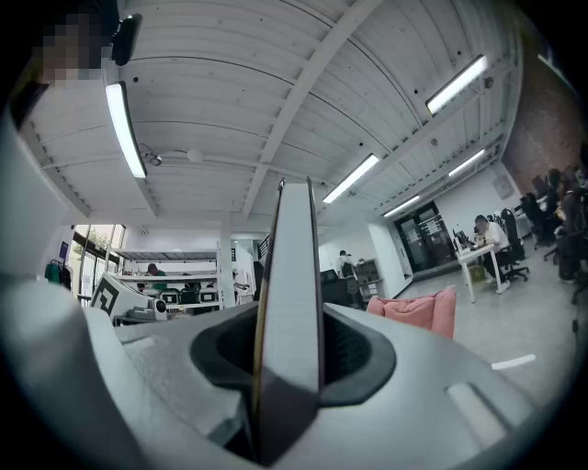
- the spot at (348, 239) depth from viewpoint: 443.1 centimeters
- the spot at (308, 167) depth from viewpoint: 224.1 centimeters
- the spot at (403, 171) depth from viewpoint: 262.3 centimeters
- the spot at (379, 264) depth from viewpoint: 348.2 centimeters
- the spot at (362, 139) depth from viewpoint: 179.5 centimeters
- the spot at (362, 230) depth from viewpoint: 403.9 centimeters
